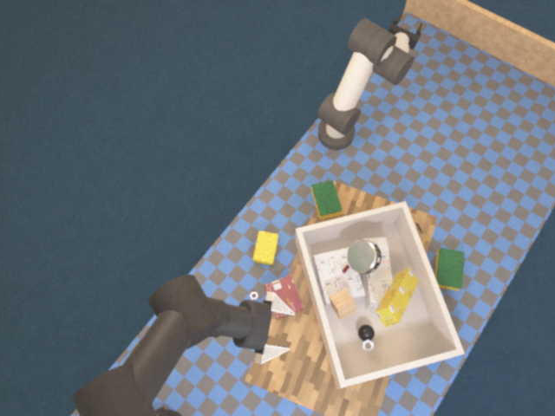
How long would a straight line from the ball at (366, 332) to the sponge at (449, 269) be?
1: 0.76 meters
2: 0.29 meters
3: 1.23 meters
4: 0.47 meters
2
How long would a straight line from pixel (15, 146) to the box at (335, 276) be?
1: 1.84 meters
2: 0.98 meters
1
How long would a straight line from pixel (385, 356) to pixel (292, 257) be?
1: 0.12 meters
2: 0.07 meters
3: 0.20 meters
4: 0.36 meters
4
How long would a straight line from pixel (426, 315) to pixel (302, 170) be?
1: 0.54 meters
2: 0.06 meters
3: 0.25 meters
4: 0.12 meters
1
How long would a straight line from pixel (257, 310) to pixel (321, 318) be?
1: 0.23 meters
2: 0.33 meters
2
